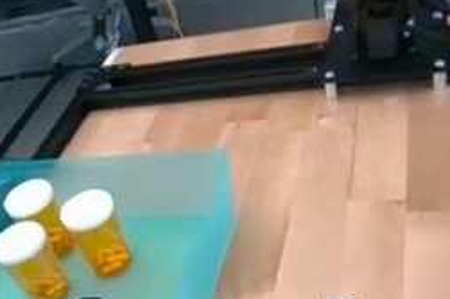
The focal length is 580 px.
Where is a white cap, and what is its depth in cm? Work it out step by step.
Pixel: (85, 212)
Opposite edges: (62, 222), (112, 198)
Apparent size = √((112 - 62)² + (222 - 198)²) = 55 px
Real size ≈ 4.6 cm
Depth = focal length · real size / apparent size = 580 · 4.6 / 55 = 48.5 cm
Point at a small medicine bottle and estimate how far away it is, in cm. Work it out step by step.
Pixel: (20, 247)
Opposite edges: (14, 280), (50, 251)
Apparent size = √((50 - 14)² + (280 - 251)²) = 46 px
Real size ≈ 3.9 cm
Depth = focal length · real size / apparent size = 580 · 3.9 / 46 = 49.2 cm
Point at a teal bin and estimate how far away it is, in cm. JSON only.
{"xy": [173, 192], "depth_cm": 53.4}
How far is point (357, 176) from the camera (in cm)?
52.2
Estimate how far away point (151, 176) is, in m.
0.531
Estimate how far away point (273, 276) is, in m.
0.463
